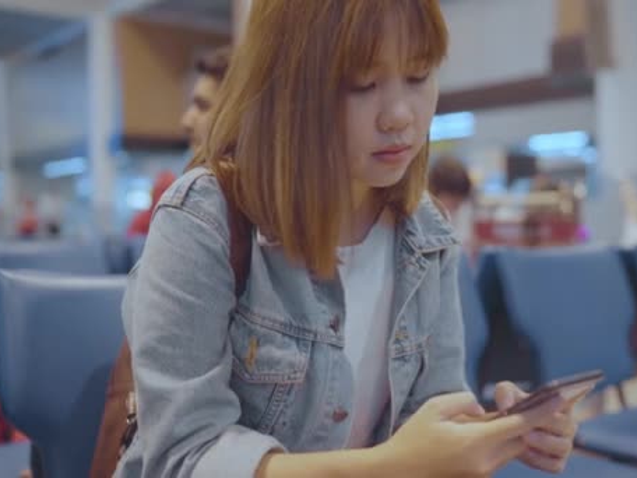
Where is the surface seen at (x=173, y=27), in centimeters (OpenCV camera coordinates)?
(-203, -298, 1043)

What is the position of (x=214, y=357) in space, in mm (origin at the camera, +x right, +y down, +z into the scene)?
(-120, 137, 857)

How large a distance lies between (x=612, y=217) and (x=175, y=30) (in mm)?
6732

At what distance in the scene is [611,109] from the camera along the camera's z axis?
21.5ft

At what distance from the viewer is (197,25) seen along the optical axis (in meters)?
10.6

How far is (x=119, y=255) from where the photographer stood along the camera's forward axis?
3.73 m

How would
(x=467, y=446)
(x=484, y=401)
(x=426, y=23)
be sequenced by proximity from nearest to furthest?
1. (x=467, y=446)
2. (x=426, y=23)
3. (x=484, y=401)

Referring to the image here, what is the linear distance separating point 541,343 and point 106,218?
28.6 ft

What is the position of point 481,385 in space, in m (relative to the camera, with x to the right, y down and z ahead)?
(0.48, 0.43, 2.16)

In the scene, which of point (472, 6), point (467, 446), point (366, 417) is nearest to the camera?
point (467, 446)

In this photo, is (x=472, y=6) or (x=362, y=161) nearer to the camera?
(x=362, y=161)

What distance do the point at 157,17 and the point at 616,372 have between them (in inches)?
364

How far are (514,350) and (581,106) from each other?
360 inches

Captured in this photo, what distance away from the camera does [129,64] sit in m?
9.98

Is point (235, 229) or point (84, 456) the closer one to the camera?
point (235, 229)

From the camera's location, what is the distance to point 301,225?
2.91ft

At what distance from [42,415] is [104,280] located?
0.92 ft

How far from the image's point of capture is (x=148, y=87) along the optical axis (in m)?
10.2

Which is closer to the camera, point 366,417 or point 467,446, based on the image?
point 467,446

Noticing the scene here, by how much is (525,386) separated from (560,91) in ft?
26.1

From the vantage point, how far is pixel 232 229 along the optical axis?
2.95ft

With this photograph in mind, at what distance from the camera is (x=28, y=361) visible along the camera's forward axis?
1287mm

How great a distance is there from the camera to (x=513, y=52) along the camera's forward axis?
29.6ft
